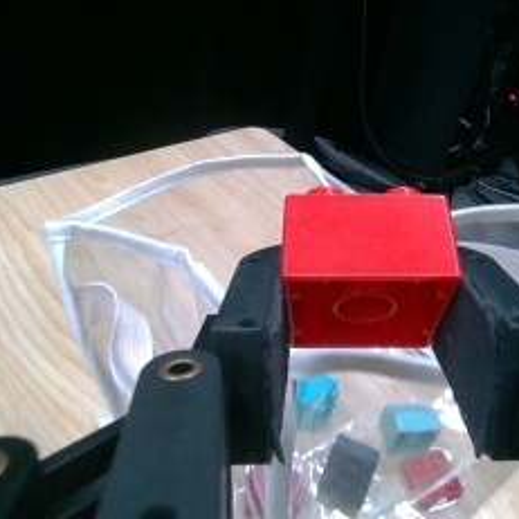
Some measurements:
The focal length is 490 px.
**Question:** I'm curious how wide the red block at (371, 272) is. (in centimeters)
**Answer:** 3.3 centimeters

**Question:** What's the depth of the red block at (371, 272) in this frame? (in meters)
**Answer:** 0.091 meters

